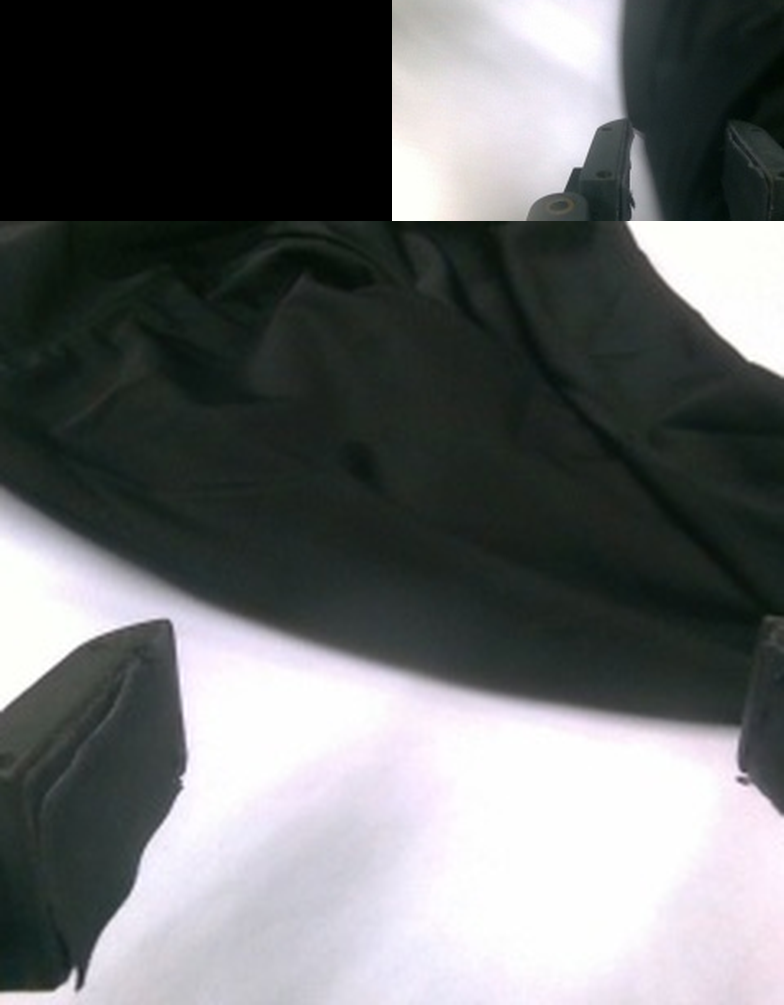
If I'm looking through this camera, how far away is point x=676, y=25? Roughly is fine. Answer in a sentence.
From the viewpoint of this photo, point x=676, y=25 is 17 cm away.

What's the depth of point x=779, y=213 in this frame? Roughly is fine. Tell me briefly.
Point x=779, y=213 appears at a camera distance of 7 cm.

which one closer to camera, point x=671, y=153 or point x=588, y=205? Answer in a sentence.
In this photo, of point x=671, y=153 and point x=588, y=205, the one closer to the camera is point x=588, y=205.

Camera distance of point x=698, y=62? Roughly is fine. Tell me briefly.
The camera sees point x=698, y=62 at a depth of 15 cm.

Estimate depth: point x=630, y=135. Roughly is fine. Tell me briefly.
In camera coordinates, point x=630, y=135 has a depth of 10 cm.

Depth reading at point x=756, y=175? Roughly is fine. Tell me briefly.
From the lens, point x=756, y=175 is about 7 cm away.

